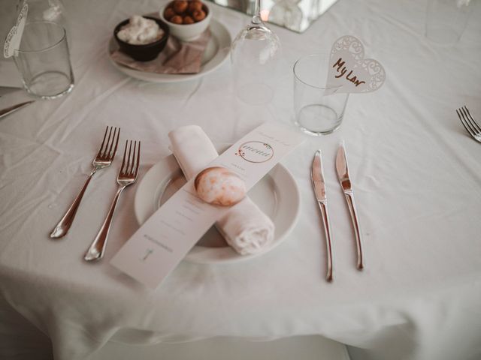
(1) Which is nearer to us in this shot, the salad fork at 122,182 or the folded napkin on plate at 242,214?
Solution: The folded napkin on plate
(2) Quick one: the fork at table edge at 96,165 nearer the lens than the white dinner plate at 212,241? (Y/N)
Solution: N
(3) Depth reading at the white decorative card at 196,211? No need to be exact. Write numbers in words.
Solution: Six hundred thirty-three millimetres
